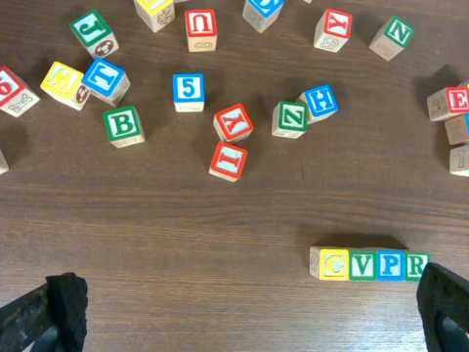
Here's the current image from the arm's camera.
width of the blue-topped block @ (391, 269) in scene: 3 centimetres.
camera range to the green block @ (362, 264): 32 centimetres.
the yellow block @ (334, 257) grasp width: 3 centimetres.
